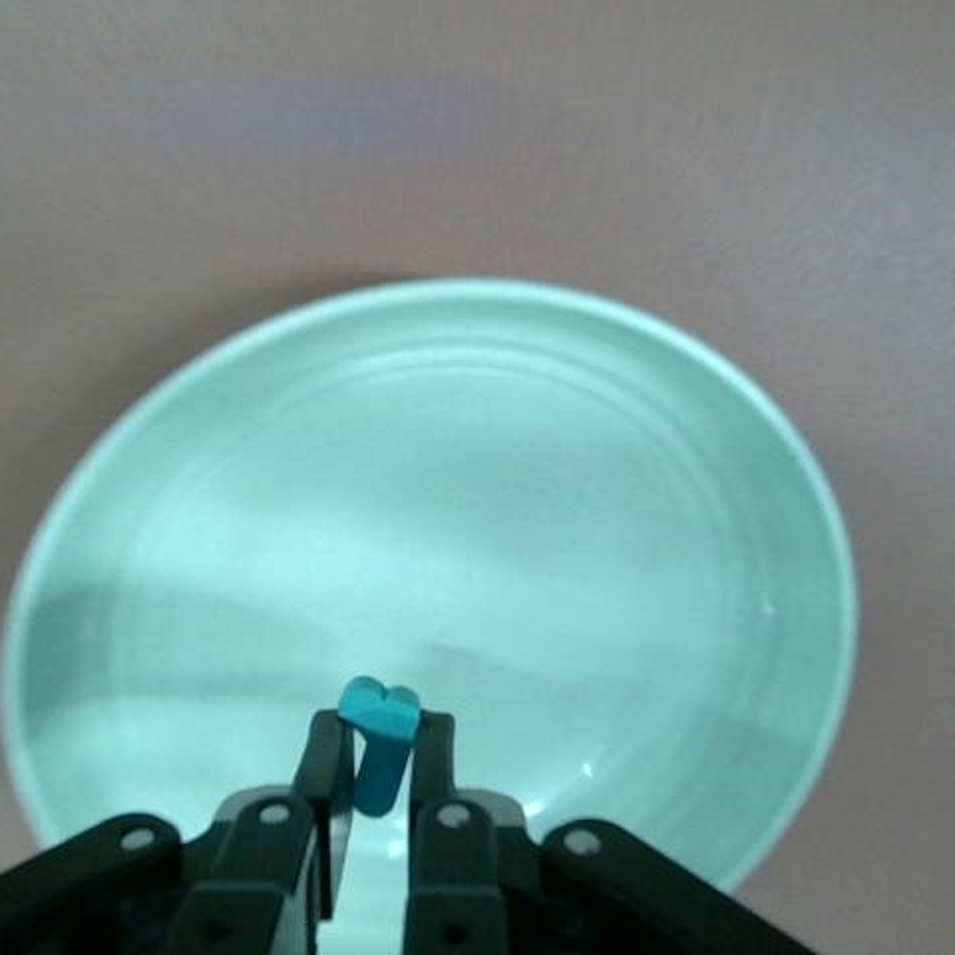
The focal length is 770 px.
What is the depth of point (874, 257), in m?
0.19
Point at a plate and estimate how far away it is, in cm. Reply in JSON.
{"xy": [506, 498], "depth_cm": 18.6}
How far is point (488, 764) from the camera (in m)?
0.21
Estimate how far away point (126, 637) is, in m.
0.18
